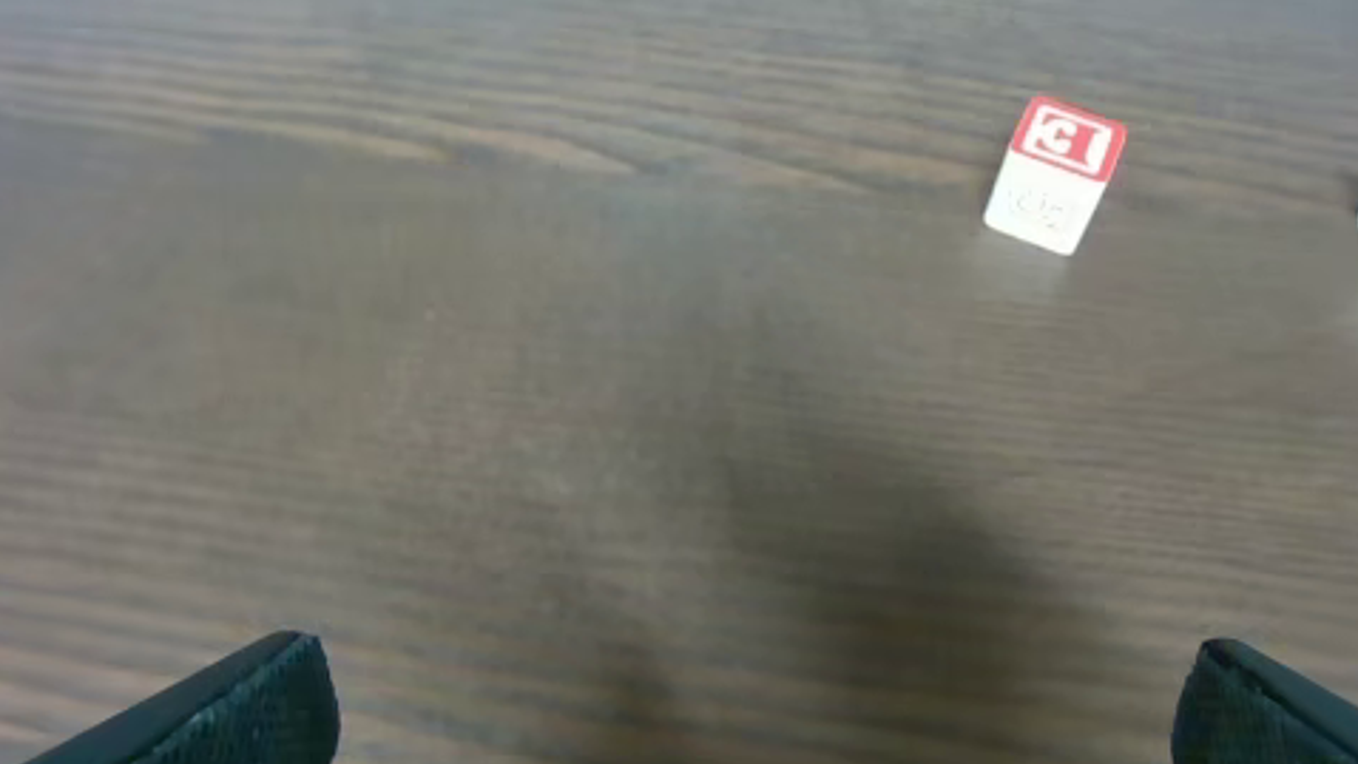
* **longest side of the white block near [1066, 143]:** 0.040 meters
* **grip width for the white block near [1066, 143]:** 0.028 meters
